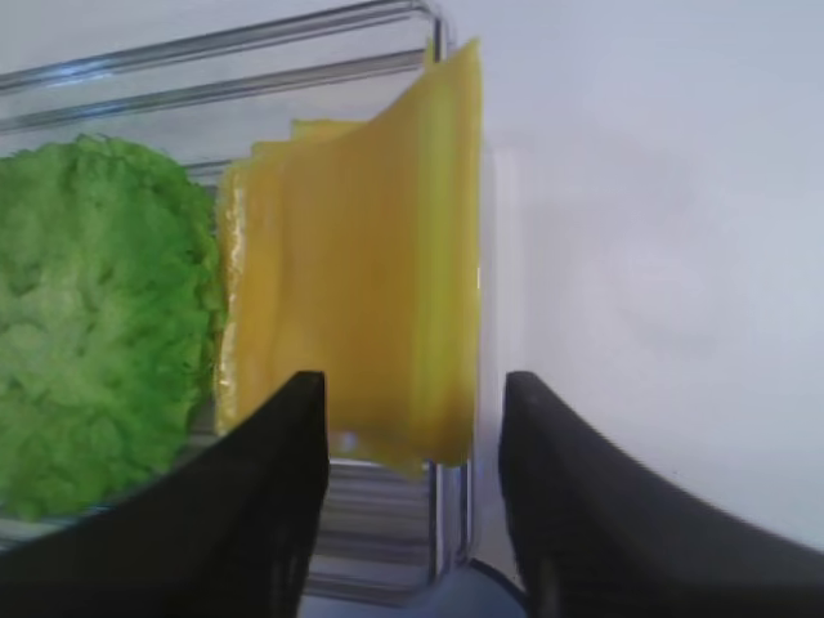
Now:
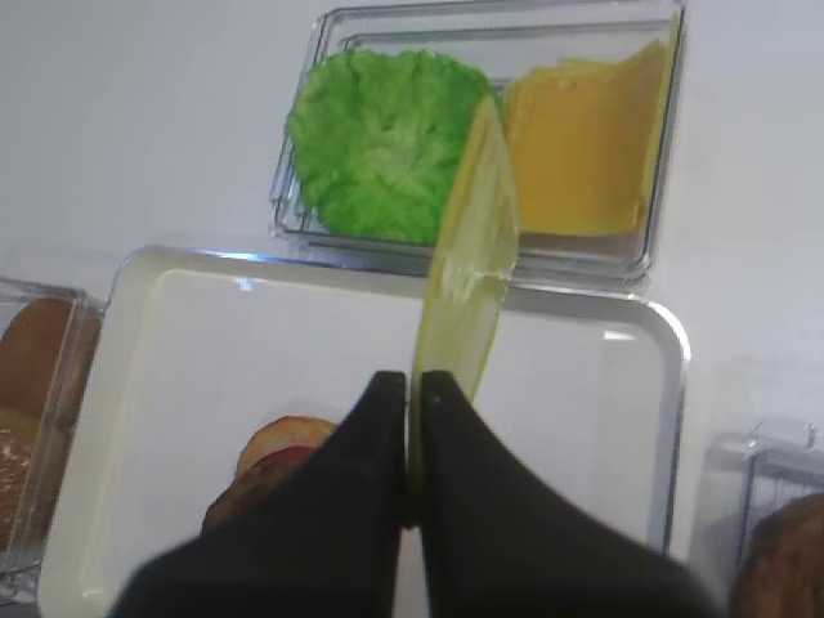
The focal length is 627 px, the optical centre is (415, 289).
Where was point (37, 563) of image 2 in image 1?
out of view
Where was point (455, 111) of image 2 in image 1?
[138, 239]
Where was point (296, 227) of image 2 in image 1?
out of view
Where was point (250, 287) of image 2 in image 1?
out of view
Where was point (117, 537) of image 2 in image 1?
out of view
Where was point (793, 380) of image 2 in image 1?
out of view
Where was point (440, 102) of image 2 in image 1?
[114, 226]
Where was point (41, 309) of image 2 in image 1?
out of view
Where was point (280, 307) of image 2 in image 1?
out of view
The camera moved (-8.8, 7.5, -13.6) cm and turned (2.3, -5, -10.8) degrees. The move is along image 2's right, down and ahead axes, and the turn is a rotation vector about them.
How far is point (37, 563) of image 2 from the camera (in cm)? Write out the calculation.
In image 1: out of view, so can't triangulate
Estimated depth ≈ 40.5 cm
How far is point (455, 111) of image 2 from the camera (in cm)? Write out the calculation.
In image 1: (138, 239)
Lens distortion: small
Corrected for the turn = (138, 239) rotated by (-2.3, 5, 10.8) degrees = (213, 221)
Parallax in x = 213 − 455 = -242 px
Pixels from centre = 213 − 415 = -202 px
Depth = (focal length × move right − pixels from centre × move ahead) ÷ parallax = (627 × (-8.8) − (-202) × (-13.6)) ÷ (-242) = (-5517.6 − 2747.2) ÷ (-242) = -8264.8 ÷ (-242) = 34.2 cm
